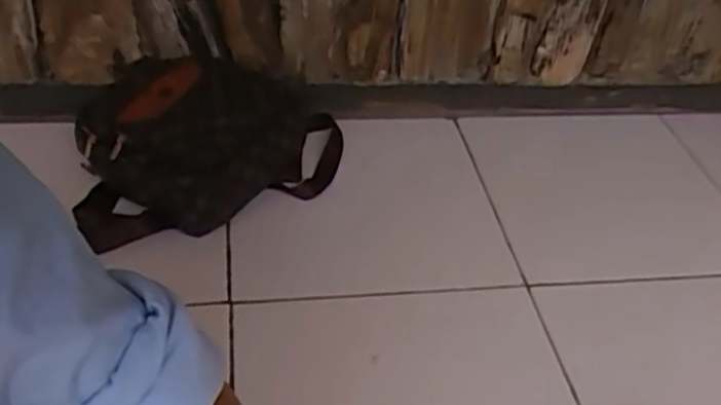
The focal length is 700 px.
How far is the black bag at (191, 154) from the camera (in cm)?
100.8
